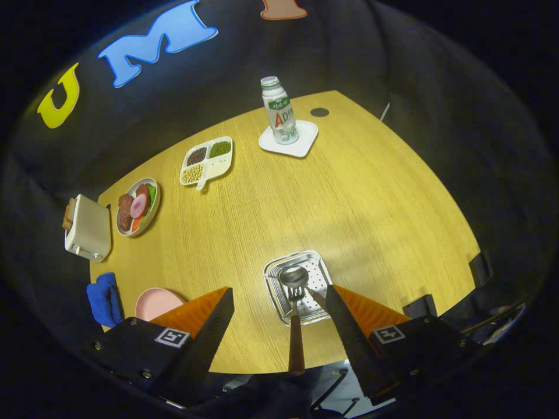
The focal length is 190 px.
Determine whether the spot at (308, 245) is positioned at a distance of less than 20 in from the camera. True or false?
true
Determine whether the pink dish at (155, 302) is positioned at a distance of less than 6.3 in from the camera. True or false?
false
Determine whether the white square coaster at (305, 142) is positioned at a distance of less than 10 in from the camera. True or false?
false
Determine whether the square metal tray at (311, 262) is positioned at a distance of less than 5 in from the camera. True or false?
false
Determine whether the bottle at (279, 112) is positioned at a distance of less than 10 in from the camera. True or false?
false
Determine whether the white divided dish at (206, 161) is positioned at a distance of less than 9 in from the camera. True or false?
false
